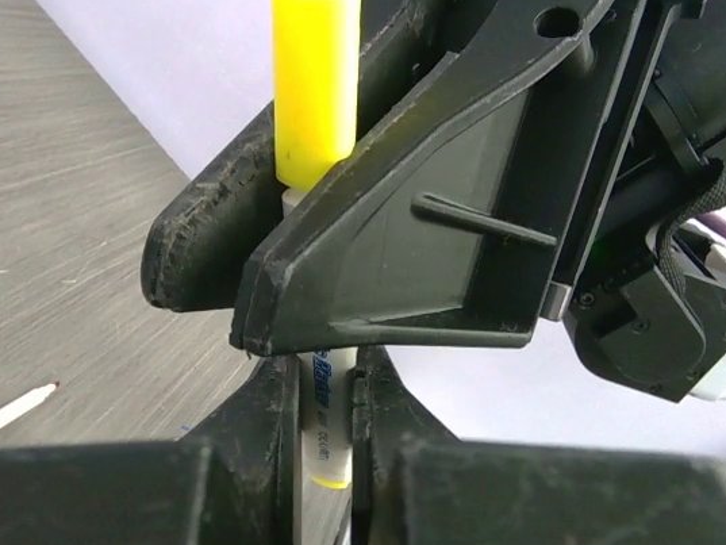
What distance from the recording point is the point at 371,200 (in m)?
0.083

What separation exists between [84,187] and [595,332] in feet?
1.409

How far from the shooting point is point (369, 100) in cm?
11.4

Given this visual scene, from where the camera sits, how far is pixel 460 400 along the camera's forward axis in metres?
0.693

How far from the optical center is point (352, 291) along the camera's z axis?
8.6 cm

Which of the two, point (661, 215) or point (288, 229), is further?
point (661, 215)

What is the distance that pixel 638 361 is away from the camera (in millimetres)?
228

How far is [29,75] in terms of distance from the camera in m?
0.518

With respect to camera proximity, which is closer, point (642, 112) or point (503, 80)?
point (503, 80)

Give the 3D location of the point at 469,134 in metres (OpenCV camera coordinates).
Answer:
(0.019, -0.025, 0.108)

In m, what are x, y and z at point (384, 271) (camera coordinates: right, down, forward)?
(0.003, 0.000, 0.093)

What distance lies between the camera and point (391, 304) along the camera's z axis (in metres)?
0.100

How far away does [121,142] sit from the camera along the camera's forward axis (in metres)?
0.570

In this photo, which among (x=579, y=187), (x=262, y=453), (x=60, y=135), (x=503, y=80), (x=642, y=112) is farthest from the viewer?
(x=60, y=135)

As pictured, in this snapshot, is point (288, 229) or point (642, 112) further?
point (642, 112)

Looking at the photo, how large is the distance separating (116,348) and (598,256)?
0.333m

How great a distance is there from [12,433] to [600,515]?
1.190ft

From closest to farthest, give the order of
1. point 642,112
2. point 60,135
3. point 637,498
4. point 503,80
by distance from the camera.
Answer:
point 637,498 → point 503,80 → point 642,112 → point 60,135

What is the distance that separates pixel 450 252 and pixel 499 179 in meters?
0.024

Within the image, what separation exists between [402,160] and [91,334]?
376mm

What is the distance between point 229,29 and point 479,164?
22.01 inches

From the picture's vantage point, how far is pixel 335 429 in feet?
0.396

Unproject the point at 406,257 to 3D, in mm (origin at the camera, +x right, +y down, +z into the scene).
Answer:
(7, -2, 99)
